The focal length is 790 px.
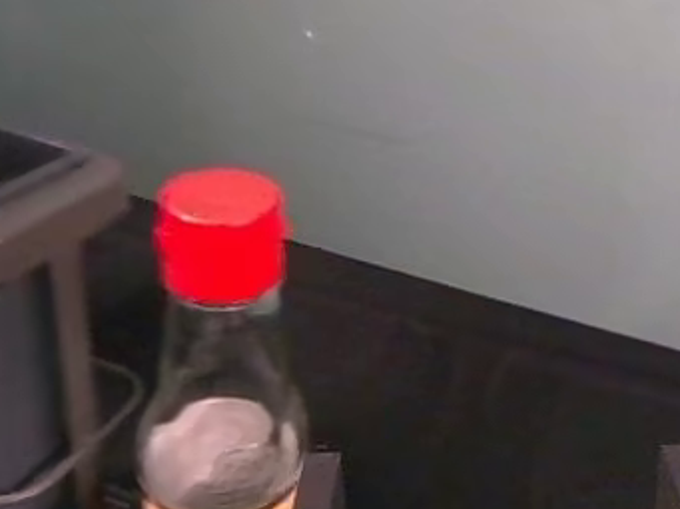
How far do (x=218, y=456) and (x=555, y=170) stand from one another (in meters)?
0.570

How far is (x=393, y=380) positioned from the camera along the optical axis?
402mm

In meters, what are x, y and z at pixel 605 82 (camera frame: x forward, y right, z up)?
(0.660, 0.233, 0.151)

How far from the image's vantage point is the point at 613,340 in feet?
1.426

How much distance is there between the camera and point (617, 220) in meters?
0.717

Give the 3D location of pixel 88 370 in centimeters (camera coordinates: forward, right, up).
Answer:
(23.5, -7.0, -3.2)

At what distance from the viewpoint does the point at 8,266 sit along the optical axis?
194mm

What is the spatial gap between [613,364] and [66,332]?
0.971 feet

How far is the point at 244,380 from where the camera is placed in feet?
0.693

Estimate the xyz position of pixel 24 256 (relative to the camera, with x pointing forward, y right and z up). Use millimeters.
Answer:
(197, -74, 0)

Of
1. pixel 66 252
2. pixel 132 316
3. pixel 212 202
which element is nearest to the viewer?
pixel 212 202

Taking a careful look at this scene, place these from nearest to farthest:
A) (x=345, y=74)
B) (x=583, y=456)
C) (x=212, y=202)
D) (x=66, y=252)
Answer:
(x=212, y=202), (x=66, y=252), (x=583, y=456), (x=345, y=74)

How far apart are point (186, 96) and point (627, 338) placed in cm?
57.0

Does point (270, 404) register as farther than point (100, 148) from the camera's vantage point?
No

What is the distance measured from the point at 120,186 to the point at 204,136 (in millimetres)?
658

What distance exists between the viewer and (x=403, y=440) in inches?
14.58

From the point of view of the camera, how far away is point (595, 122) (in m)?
0.681

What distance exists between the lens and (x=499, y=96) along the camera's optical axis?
0.708 meters

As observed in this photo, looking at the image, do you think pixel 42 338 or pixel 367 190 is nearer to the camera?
pixel 42 338

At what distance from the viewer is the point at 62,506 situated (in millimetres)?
260

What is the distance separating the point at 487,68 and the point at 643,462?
43.0 cm

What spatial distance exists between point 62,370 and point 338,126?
594 mm

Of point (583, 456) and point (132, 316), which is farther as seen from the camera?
point (132, 316)
